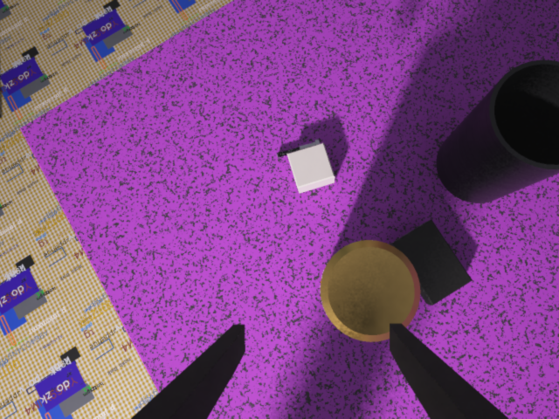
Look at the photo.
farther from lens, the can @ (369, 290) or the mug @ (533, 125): the mug
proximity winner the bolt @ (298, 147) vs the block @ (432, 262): the block
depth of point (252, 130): 34.8 centimetres
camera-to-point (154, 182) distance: 35.3 centimetres
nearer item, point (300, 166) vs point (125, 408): point (300, 166)
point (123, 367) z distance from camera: 114.7 centimetres
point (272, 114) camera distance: 34.8 centimetres
